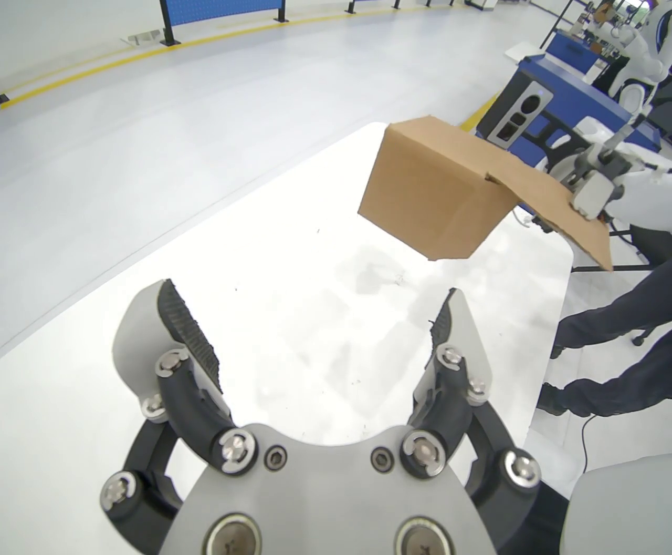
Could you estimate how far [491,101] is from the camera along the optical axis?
8.690 ft

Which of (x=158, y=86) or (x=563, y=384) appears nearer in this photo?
(x=563, y=384)

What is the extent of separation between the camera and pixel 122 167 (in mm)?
1327

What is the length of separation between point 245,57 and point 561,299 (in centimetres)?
295.4

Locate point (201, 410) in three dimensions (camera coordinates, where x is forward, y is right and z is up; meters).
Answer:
(0.071, -0.036, -0.037)

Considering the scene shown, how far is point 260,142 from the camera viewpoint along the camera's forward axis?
1622 mm

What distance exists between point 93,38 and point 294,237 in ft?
9.307

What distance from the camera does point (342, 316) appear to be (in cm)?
38.4

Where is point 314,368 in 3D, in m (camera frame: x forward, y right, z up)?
(0.340, -0.017, -0.115)

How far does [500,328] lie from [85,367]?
60.5cm

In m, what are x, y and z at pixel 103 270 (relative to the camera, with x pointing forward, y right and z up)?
(1.040, -0.963, 0.053)

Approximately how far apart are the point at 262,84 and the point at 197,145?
0.937 meters

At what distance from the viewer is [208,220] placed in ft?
1.393

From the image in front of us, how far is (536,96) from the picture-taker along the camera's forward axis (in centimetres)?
21.6

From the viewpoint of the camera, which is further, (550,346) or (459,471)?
(550,346)

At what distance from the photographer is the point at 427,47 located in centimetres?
315.3

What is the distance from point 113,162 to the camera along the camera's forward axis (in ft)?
4.376

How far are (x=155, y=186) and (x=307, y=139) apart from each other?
39.77 inches

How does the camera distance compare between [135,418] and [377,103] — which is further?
[377,103]

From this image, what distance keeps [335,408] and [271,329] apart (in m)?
0.135

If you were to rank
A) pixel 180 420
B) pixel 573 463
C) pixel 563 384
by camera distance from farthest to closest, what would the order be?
pixel 563 384, pixel 573 463, pixel 180 420

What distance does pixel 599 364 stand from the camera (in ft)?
4.007

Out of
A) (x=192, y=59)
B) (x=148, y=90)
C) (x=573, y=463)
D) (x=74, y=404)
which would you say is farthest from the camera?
(x=192, y=59)
